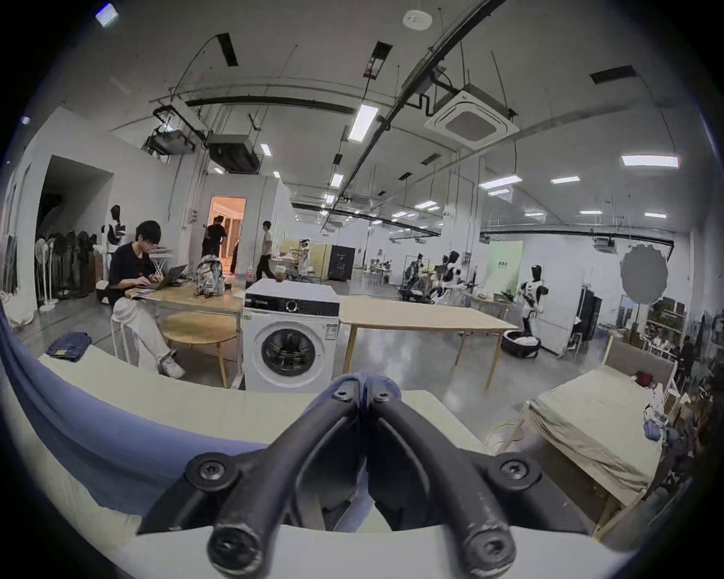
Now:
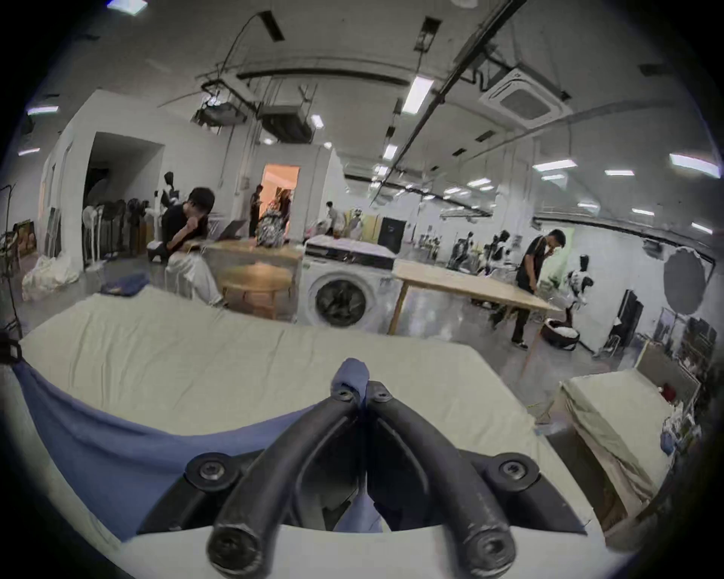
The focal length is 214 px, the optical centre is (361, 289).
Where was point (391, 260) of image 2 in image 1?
[337, 304]
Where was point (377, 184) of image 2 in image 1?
[325, 212]
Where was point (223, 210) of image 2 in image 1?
[169, 245]
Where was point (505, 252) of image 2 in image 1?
[455, 272]
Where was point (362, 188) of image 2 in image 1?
[311, 216]
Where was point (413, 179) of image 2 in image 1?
[360, 206]
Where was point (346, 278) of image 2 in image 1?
[291, 326]
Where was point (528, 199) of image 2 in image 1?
[474, 216]
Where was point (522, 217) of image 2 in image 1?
[470, 234]
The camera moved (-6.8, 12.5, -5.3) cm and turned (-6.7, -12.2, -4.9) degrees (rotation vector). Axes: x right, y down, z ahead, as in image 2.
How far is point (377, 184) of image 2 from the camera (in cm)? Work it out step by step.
Match in image 1: (325, 212)
Lens distortion: too large to triangulate
Depth by eye ≈ 739.1 cm
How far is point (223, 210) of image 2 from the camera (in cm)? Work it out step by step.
Match in image 1: (169, 245)
Lens distortion: too large to triangulate
Depth by eye ≈ 491.7 cm
